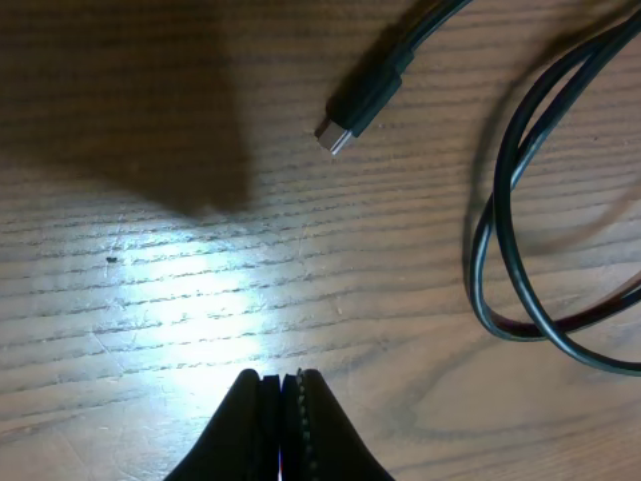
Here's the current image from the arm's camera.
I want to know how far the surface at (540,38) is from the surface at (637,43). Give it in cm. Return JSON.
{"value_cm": 3.6}
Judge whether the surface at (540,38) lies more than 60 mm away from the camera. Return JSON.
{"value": true}
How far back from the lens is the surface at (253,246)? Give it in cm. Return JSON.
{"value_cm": 12.5}
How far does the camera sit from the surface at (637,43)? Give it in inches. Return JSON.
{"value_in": 5.5}
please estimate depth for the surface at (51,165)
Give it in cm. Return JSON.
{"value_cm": 9.7}
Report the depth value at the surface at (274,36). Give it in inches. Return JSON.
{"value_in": 4.0}
